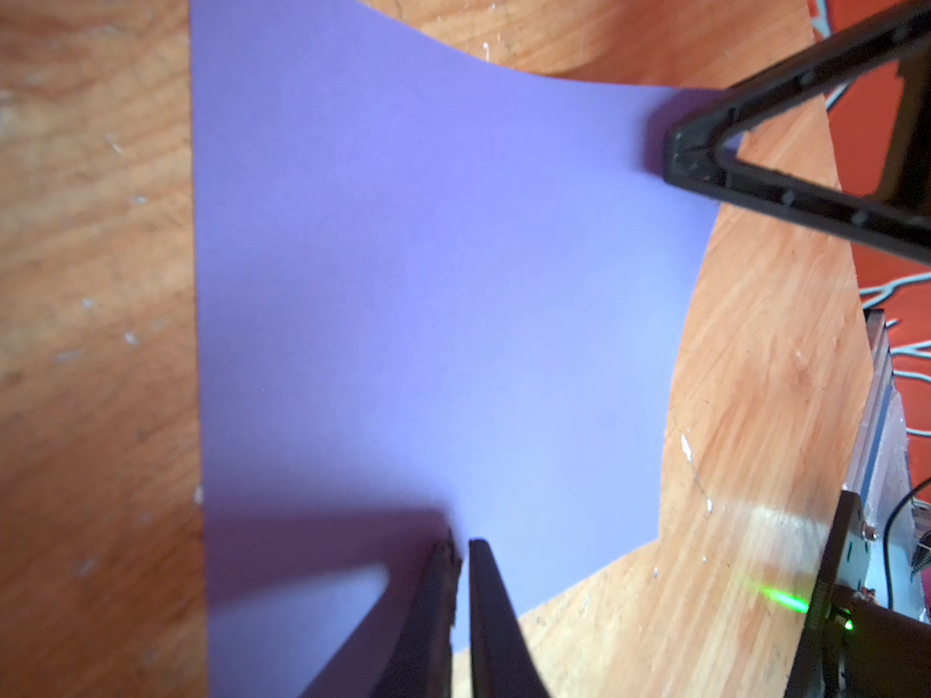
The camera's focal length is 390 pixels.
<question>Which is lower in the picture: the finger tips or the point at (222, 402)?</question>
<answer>the finger tips</answer>
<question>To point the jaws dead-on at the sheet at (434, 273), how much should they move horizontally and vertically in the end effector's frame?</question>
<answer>0.2 in left, then 2.3 in up</answer>
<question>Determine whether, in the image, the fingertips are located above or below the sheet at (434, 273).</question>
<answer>below</answer>
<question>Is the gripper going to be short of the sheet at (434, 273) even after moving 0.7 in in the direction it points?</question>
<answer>yes</answer>
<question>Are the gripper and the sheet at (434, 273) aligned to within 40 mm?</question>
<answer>no</answer>
